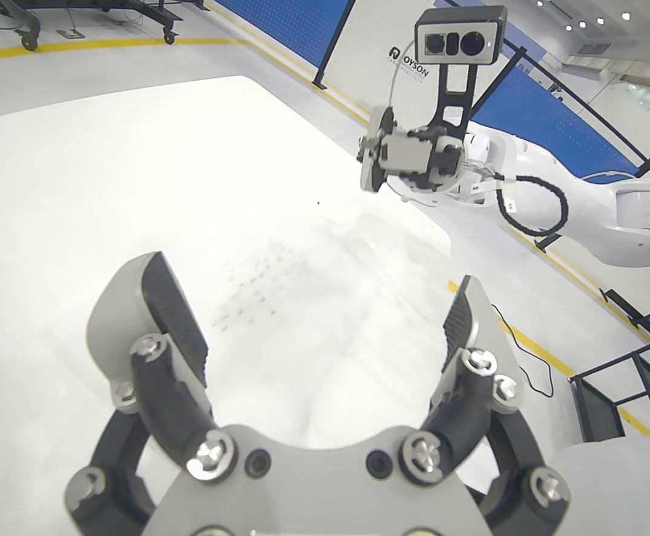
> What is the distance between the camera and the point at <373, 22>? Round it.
236 cm
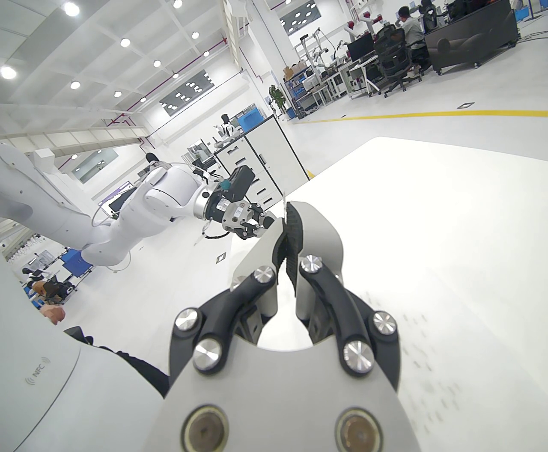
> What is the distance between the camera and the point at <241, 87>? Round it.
596 cm
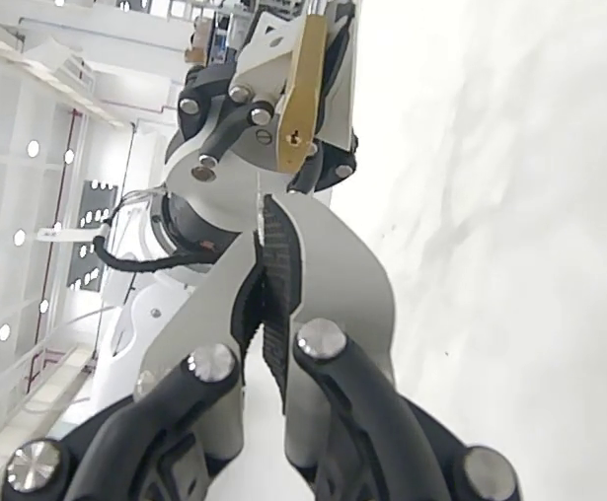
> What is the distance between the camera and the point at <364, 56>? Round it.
56 cm
